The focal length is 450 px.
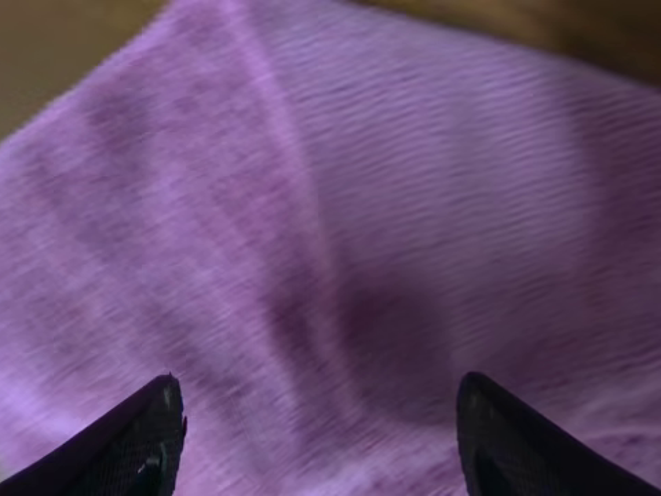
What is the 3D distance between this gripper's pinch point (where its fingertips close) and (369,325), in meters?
0.04

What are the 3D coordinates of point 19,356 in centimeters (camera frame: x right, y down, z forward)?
(-9.8, 3.4, 13.7)

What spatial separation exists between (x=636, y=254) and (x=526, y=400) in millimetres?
49

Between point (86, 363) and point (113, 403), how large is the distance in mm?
15

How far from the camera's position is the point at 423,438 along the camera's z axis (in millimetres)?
128

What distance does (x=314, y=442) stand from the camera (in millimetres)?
131

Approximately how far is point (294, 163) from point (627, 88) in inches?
3.54

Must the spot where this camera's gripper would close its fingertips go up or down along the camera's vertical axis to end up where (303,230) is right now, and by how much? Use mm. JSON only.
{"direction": "up", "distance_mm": 39}

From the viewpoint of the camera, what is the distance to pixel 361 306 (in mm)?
127

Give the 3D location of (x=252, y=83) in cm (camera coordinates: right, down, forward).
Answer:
(-2.2, -4.7, 12.6)

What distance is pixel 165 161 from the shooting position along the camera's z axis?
0.427 feet

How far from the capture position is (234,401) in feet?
0.43

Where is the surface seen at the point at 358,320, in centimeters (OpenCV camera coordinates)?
(0.8, 2.1, 12.8)

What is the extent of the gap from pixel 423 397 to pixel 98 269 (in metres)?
0.10

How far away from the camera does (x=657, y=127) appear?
11.7 cm

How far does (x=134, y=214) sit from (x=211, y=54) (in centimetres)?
5.2

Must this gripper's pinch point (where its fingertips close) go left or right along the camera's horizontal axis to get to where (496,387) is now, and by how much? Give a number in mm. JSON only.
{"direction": "right", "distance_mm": 35}

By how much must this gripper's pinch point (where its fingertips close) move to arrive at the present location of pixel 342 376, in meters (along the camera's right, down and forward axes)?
(0.007, 0.003, 0.035)

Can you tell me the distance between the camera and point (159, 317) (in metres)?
0.13

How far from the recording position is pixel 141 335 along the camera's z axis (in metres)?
0.13

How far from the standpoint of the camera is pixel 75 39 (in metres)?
0.13

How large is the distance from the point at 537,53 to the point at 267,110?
7.5cm
